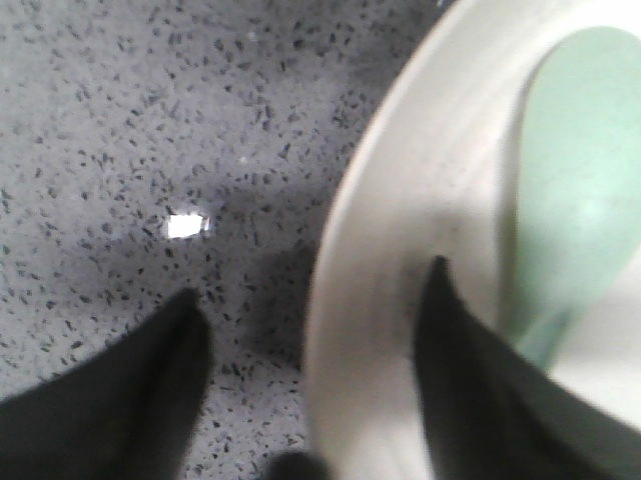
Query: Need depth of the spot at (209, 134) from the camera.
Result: About 12.7 cm
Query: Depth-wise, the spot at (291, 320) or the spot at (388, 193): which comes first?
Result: The spot at (388, 193)
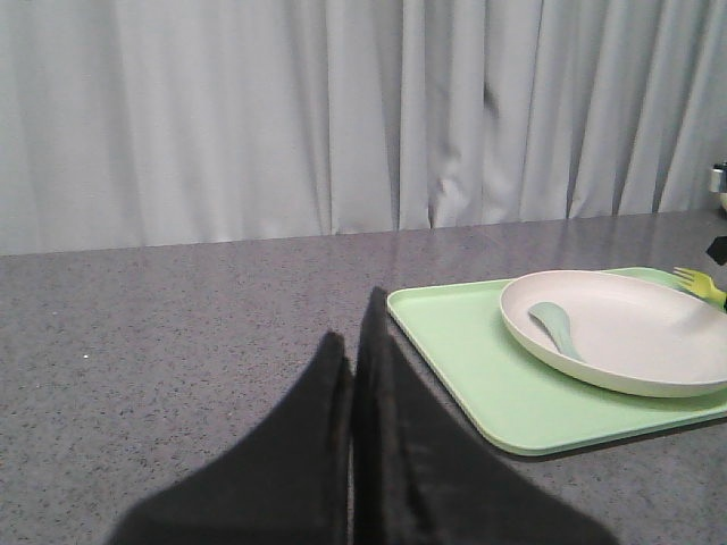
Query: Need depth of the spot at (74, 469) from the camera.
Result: About 37.1 cm
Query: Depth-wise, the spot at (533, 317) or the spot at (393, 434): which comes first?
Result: The spot at (393, 434)
